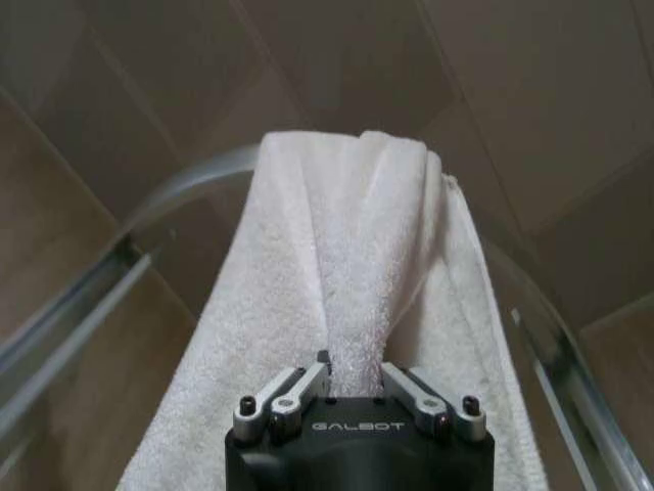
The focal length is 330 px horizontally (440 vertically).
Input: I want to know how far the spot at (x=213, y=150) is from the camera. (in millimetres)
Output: Its depth is about 829 mm.
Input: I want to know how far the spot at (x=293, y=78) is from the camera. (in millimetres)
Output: Its depth is about 739 mm.
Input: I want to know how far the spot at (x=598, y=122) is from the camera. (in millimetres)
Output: Its depth is about 680 mm.
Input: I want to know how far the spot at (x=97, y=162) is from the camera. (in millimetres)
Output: Its depth is about 887 mm.
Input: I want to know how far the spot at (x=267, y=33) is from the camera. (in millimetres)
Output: Its depth is about 714 mm.
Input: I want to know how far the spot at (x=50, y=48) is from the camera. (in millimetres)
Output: Its depth is about 792 mm.
